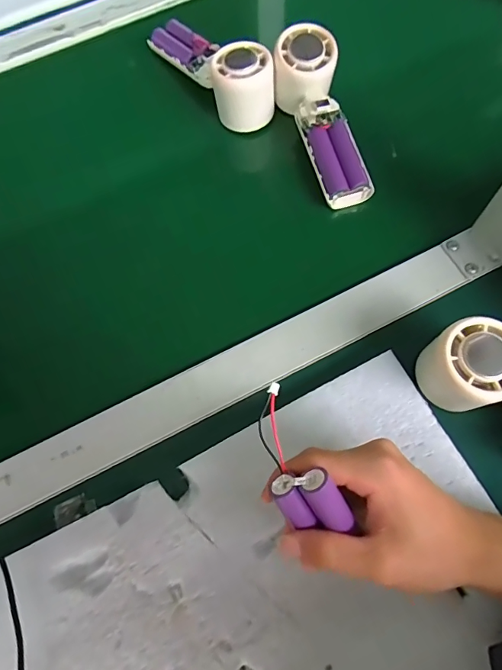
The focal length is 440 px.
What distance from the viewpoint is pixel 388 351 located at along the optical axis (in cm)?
32.8

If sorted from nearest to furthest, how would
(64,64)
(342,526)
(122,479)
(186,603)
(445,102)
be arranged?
(342,526)
(186,603)
(122,479)
(64,64)
(445,102)

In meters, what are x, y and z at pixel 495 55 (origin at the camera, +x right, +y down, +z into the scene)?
(0.328, -0.375, 0.591)

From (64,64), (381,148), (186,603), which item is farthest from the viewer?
(381,148)

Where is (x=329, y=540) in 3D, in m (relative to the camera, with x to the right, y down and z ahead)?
(0.043, 0.112, 0.239)

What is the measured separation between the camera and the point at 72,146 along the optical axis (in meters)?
0.49

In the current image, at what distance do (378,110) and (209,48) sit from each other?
42.0cm

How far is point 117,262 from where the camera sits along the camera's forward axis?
0.51 meters

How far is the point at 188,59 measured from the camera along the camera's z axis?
17.14 inches

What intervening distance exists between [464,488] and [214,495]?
0.17 meters

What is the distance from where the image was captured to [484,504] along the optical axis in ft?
0.96

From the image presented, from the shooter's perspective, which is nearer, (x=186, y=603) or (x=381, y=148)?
(x=186, y=603)

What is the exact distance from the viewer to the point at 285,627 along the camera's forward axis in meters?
0.28

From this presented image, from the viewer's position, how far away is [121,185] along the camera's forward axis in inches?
20.09

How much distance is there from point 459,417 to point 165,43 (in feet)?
1.48

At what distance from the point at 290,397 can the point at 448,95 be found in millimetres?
598

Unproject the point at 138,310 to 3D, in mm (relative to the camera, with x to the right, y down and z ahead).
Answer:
(-132, -29, 517)

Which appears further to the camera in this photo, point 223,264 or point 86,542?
point 223,264

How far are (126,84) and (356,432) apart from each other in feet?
1.43

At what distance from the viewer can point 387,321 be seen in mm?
353

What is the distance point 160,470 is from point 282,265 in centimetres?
27.5

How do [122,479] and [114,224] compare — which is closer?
[122,479]

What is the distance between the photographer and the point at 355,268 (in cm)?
47.4
